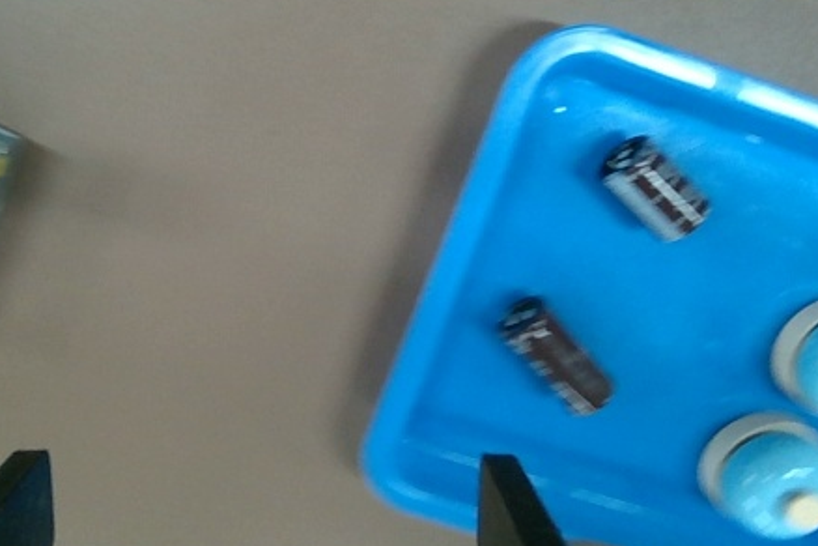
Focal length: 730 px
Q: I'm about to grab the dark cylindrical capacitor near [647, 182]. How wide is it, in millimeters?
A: approximately 27 millimetres
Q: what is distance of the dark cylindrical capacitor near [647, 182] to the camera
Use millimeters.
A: approximately 336 millimetres
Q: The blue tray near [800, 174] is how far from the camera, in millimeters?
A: approximately 361 millimetres
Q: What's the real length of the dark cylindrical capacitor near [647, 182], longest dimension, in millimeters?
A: approximately 52 millimetres
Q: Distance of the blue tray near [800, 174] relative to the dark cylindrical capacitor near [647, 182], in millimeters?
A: approximately 94 millimetres
